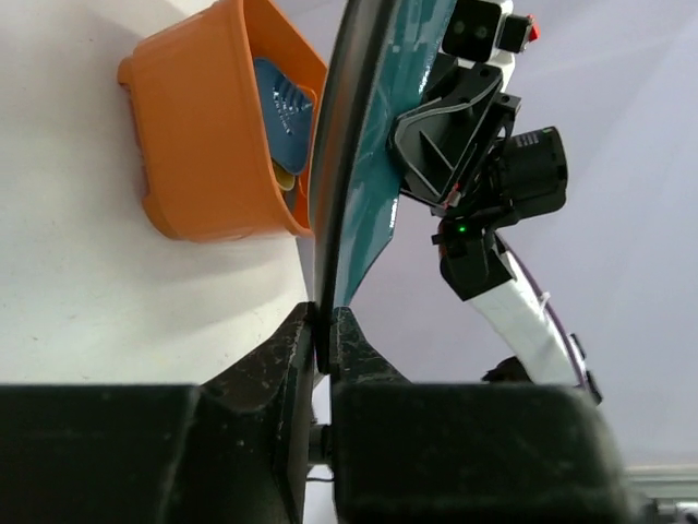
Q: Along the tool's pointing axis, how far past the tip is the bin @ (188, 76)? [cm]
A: 33.4 cm.
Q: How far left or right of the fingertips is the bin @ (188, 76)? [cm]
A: Left by 15.0 cm.
